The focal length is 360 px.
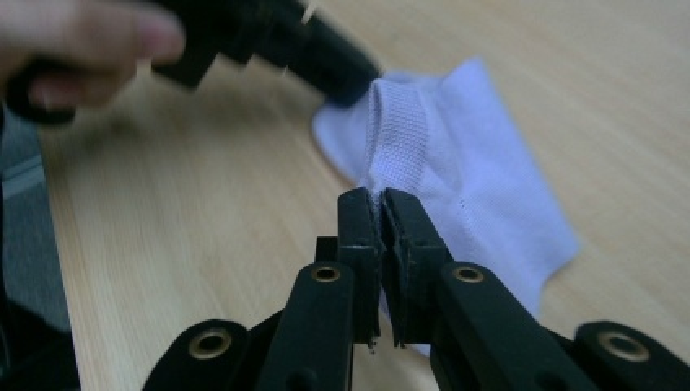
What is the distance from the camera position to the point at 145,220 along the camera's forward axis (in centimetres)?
15.2

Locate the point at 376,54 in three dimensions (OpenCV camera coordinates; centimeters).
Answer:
(1.8, -7.8, 19.6)

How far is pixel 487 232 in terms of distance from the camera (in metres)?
0.104

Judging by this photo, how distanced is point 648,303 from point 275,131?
16.1 cm

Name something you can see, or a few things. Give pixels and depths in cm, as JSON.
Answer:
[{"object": "ribbed cuff", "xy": [397, 136], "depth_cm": 10.5}]

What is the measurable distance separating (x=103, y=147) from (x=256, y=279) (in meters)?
0.113

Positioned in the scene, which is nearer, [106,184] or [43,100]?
[43,100]

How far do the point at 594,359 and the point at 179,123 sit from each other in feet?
0.618

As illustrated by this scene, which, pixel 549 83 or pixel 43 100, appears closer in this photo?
pixel 43 100

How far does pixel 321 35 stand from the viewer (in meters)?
0.144

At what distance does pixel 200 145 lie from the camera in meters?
0.172

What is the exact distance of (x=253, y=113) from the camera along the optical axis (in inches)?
7.12

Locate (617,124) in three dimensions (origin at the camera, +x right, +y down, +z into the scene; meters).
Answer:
(0.122, -0.032, 0.157)

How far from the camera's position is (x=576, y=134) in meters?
0.156

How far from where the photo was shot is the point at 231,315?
128 millimetres

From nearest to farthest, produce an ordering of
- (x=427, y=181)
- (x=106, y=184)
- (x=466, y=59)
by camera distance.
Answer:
(x=427, y=181) < (x=106, y=184) < (x=466, y=59)

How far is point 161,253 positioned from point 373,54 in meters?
0.146

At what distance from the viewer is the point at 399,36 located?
20.3cm
